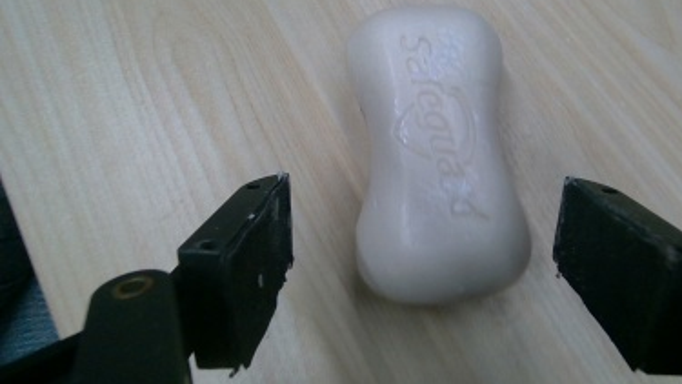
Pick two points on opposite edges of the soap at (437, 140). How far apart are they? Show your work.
Actual size ≈ 8.8 cm
Edge pixels: (431, 8), (446, 302)
Apparent size = √((446 − 431)² + (302 − 8)²) = 294 px
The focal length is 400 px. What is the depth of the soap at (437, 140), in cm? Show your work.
Depth = focal length × actual size / apparent size = 400 × 8.8 / 294 = 12.0 cm
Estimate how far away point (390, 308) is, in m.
0.130
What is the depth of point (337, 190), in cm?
13.7
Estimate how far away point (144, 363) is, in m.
0.048
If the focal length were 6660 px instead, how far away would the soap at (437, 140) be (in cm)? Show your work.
Depth = focal length × actual size / apparent size = 6660 × 8.8 / 294 = 199.3 cm
